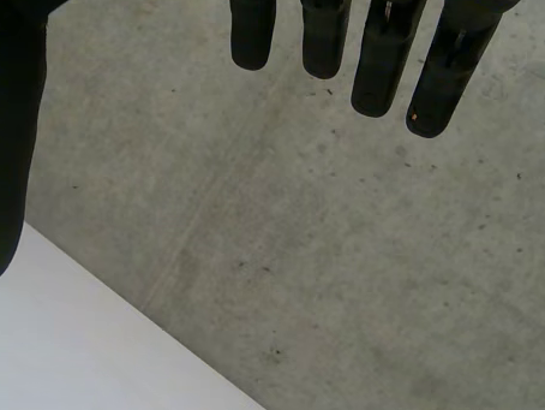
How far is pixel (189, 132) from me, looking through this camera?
72.3 cm
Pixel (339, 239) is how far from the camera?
65.9 cm
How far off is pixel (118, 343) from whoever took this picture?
58.1 cm
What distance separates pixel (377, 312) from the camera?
64.0 cm
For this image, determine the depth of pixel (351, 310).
64.8 cm
